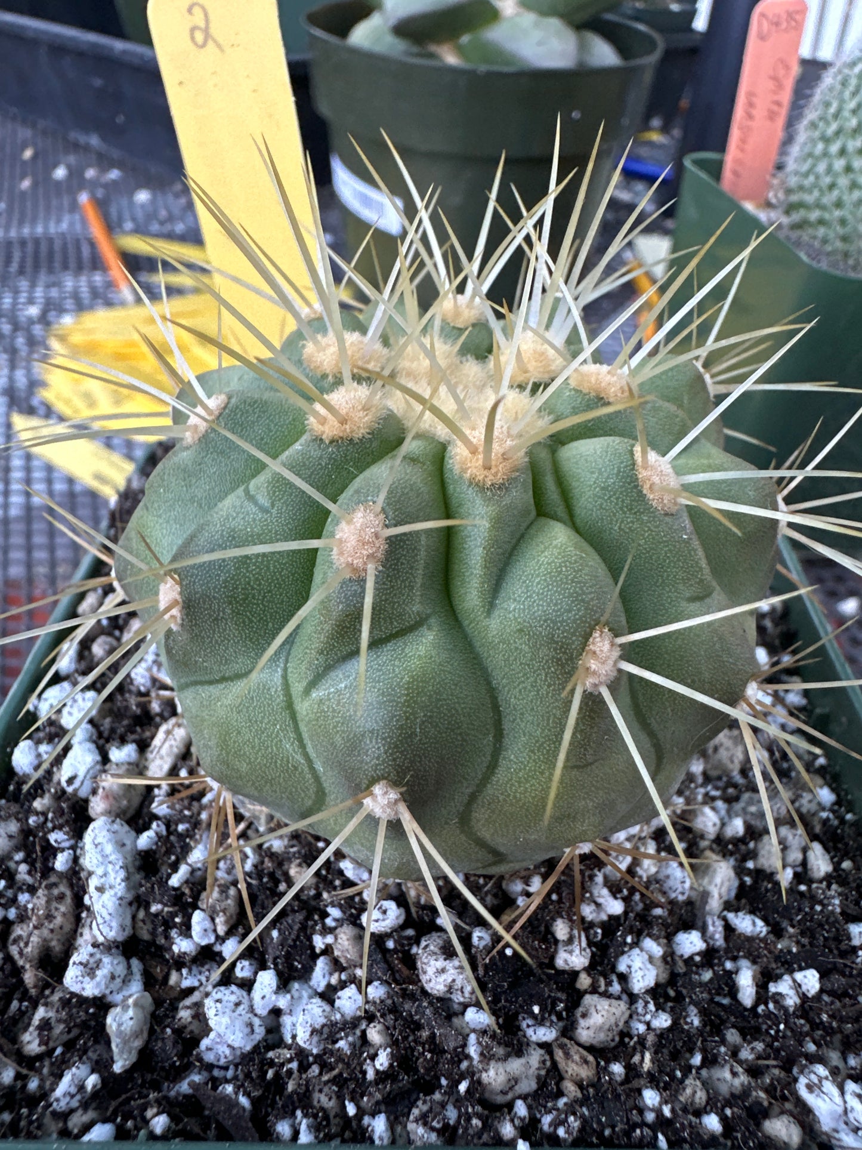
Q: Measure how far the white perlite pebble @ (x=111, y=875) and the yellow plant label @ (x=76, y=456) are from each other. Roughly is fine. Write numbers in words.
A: Ninety-five millimetres.
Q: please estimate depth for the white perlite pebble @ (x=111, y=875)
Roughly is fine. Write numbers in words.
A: One hundred forty-four millimetres.
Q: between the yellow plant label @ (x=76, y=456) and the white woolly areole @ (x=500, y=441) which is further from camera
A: The yellow plant label.
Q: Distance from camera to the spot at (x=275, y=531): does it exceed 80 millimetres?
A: Yes.
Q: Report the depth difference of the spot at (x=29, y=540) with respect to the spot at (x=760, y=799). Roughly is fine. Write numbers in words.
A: Forty-three millimetres.
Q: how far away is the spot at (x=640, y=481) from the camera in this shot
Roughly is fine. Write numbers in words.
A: One hundred nineteen millimetres.
